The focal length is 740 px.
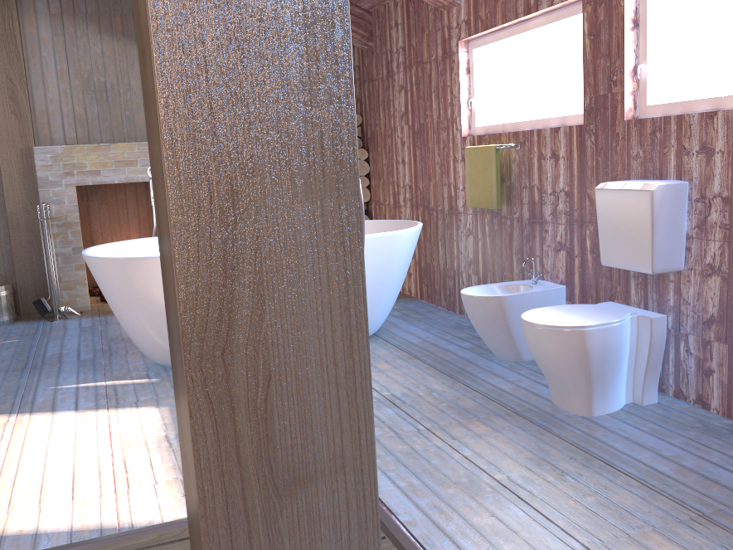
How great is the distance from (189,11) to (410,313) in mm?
4200

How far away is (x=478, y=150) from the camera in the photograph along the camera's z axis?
4254 millimetres

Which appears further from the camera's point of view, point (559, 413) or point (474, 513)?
point (559, 413)

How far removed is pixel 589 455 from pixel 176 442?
157cm

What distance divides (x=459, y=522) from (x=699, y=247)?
4.92ft

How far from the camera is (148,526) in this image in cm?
223

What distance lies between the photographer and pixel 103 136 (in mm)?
5958

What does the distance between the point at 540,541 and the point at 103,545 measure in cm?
124

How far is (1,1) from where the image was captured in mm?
5511

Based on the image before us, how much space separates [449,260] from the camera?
5006 millimetres

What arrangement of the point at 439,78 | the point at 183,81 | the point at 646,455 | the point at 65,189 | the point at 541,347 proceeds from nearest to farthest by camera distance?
the point at 183,81
the point at 646,455
the point at 541,347
the point at 439,78
the point at 65,189

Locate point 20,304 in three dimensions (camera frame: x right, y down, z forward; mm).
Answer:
(-2723, 229, 5816)

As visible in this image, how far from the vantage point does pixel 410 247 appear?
4.29 metres

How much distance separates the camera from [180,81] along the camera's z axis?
908mm

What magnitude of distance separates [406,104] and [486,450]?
10.9ft

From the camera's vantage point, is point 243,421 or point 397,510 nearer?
point 243,421

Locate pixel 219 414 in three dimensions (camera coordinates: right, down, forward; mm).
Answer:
(-195, 185, 979)

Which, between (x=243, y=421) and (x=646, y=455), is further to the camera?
(x=646, y=455)

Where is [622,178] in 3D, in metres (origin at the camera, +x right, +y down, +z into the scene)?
(1.13, -0.43, 3.24)

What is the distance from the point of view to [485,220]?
4.46m

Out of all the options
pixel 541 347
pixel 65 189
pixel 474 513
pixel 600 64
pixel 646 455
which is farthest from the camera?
pixel 65 189

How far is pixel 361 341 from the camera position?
1033 mm

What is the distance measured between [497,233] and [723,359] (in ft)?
5.70
